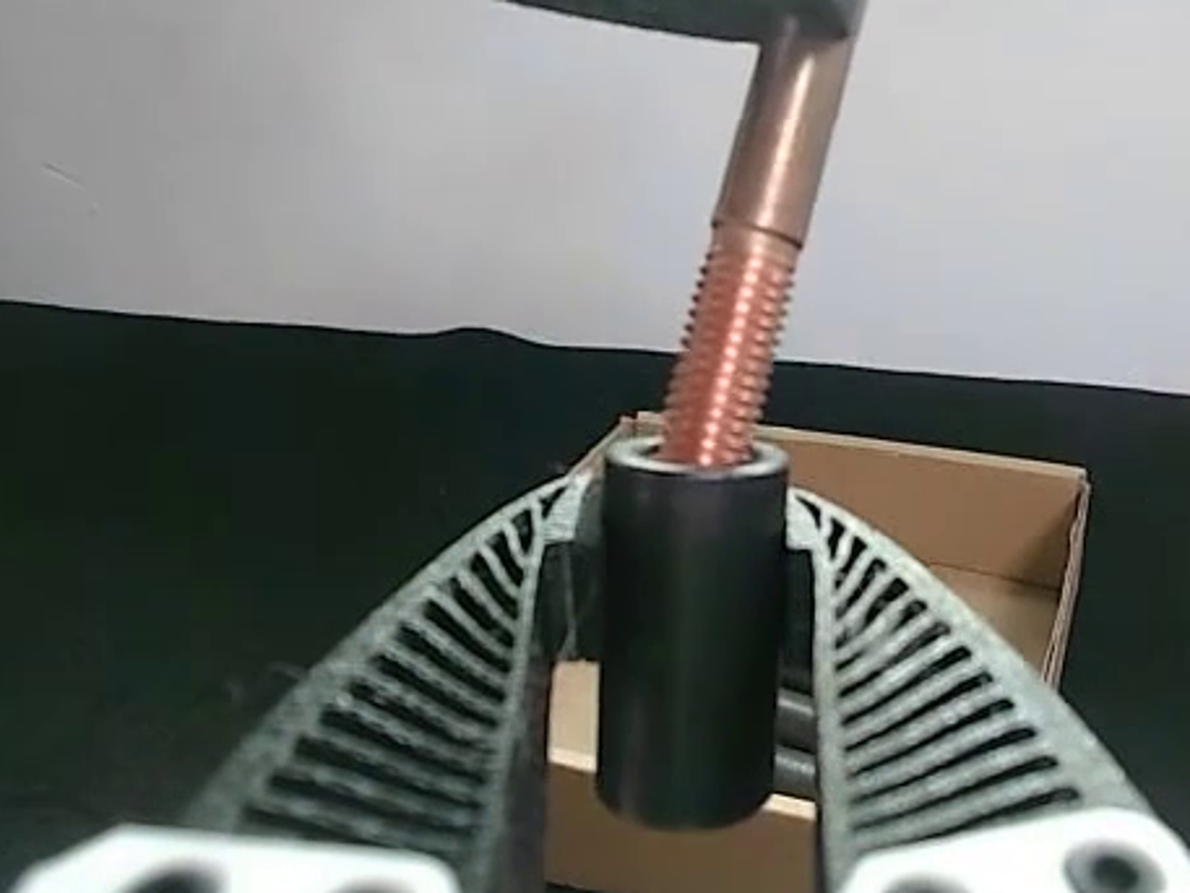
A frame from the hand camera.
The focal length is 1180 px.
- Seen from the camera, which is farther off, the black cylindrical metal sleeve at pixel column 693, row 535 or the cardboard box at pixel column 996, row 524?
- the cardboard box
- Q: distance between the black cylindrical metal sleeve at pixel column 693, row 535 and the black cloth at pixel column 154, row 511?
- 17.2 in
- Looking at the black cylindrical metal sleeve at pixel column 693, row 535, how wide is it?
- 0.7 in
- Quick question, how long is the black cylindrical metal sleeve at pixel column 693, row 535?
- 1.5 in
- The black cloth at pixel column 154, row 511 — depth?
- 19.1 in
